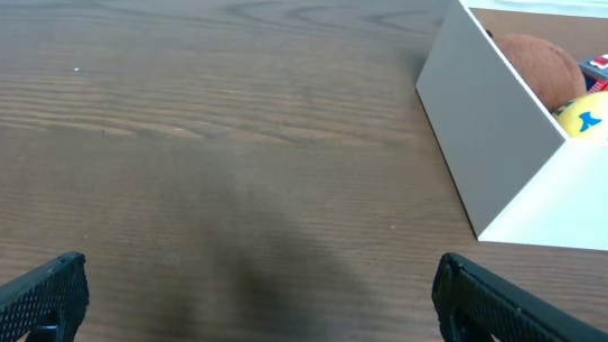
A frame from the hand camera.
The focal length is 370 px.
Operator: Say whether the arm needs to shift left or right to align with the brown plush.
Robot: right
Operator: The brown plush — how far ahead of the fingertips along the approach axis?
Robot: roughly 190 mm
